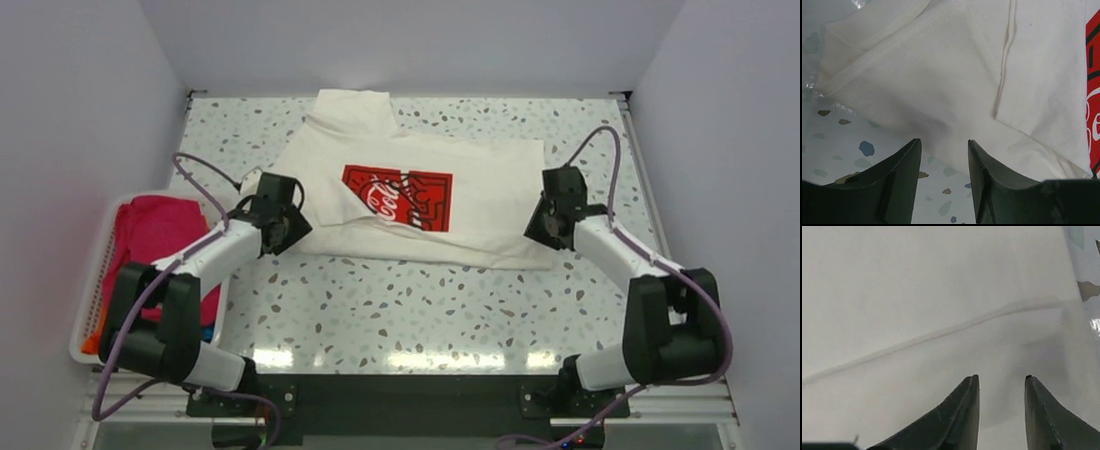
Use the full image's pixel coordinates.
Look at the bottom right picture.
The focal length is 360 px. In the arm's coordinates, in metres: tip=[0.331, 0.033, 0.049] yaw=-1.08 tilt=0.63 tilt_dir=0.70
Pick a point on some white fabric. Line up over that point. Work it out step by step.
White fabric: at (888, 238)
Going straight down, the gripper lands at: (1013, 357)
Error right in the picture ≈ -0.062 m
Error up in the picture ≈ 0.062 m
Picture right, in the arm's axes = (cos(yaw), sin(yaw)) = (cos(-1.08), sin(-1.08)) = (0.471, -0.882)
Picture up, in the arm's axes = (-sin(yaw), cos(yaw)) = (0.882, 0.471)
Move = error right × picture right + error up × picture up = -0.062 × (0.471, -0.882) + 0.062 × (0.882, 0.471) = (0.025, 0.084) m
Goal = tip + move = (0.331, 0.033) + (0.025, 0.084) = (0.356, 0.117) m
Distance to move = √(0.025² + 0.084²) = 0.088 m
Lined up already (within 0.02 m)? 0.088 ≥ 0.02, so no
